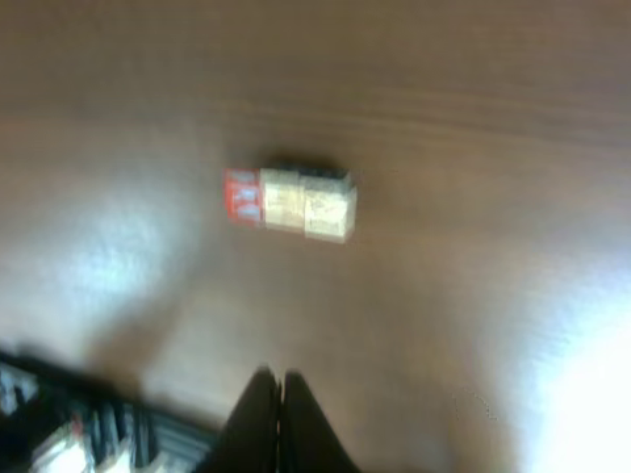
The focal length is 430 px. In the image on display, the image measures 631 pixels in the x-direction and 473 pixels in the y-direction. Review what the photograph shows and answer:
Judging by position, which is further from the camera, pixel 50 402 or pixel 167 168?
pixel 50 402

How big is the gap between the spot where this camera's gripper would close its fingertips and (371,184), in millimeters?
234

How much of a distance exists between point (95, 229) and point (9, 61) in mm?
176

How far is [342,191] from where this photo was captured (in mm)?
296

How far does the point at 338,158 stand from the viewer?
312mm

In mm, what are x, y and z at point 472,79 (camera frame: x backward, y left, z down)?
(-272, -96, -97)

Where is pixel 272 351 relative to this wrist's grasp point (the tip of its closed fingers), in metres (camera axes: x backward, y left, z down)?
(-0.295, 0.031, 0.071)

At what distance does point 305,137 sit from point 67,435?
46.8cm

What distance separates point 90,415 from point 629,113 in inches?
22.54

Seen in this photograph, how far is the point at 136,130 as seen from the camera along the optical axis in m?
0.357

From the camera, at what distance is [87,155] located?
1.251 feet

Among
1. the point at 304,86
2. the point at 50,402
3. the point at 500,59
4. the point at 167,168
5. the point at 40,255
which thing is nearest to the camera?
the point at 500,59

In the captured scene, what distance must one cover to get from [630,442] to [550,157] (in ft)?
0.693

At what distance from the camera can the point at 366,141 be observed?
30.3 centimetres

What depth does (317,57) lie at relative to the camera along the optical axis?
294mm

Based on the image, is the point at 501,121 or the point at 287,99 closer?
the point at 501,121

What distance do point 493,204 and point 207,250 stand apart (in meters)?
0.232

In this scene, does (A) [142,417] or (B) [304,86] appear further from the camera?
(A) [142,417]

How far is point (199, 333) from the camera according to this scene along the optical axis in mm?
410

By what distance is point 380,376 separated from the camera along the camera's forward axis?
363 millimetres

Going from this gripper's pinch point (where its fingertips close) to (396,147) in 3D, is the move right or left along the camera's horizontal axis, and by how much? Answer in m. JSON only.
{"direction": "right", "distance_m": 0.064}

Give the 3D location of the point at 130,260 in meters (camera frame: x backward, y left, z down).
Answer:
(-0.408, 0.183, 0.024)

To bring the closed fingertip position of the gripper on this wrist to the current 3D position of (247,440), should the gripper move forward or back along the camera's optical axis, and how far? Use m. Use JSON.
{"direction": "back", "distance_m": 0.032}

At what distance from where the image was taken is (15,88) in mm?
382

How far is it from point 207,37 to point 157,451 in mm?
450

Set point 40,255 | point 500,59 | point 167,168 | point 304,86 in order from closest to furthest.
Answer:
point 500,59 < point 304,86 < point 167,168 < point 40,255

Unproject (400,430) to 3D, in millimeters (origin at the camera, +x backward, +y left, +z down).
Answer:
(-375, -72, 167)
